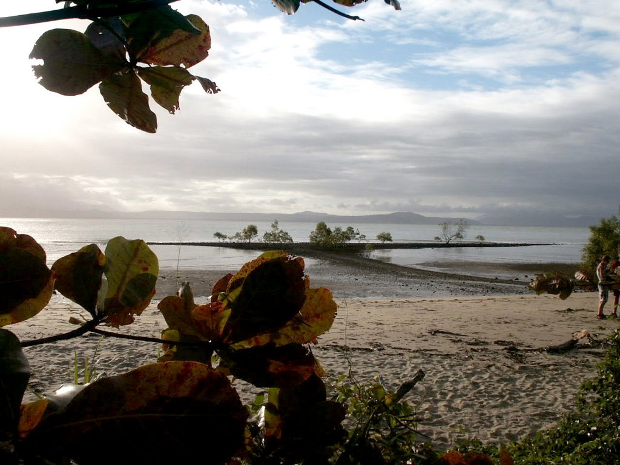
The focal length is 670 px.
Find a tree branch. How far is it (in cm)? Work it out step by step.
Position in the image: (63, 335)
Edge pixels: (22, 346), (100, 321)
Span in the image = √((100 - 22)² + (346 - 321)²) = 82 px
Actual span ≈ 12.7 cm
Distance = focal length · actual span / span in the image = 670 · 12.7 / 82 = 103.8 cm
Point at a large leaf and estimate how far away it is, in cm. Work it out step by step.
Position in the image: (301, 322)
Edge pixels: (232, 347), (335, 303)
Span in the image = √((335 - 232)² + (347 - 303)²) = 112 px
Actual span ≈ 17.5 cm
Distance = focal length · actual span / span in the image = 670 · 17.5 / 112 = 104.7 cm
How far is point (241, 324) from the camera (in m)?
1.016
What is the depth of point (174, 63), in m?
1.031
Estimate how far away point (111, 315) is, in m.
1.024
